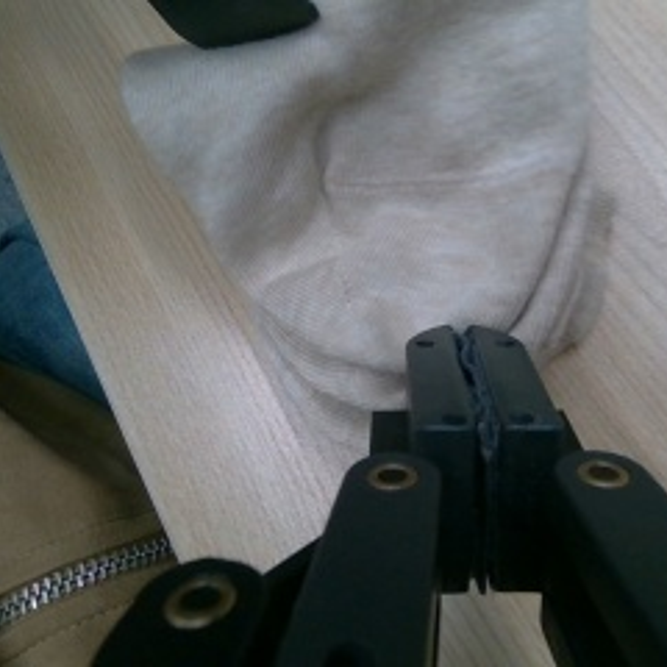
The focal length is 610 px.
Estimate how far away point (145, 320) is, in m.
0.14
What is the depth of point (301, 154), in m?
0.12
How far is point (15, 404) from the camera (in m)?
0.22
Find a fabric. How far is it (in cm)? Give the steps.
Position in the image: (404, 179)
Endpoints: (226, 266), (587, 86)
Size in the image = √((587 - 226)² + (266 - 86)²) = 403 px
Actual size ≈ 8.3 cm
Depth = focal length × actual size / size in the image = 610 × 8.3 / 403 = 12.6 cm
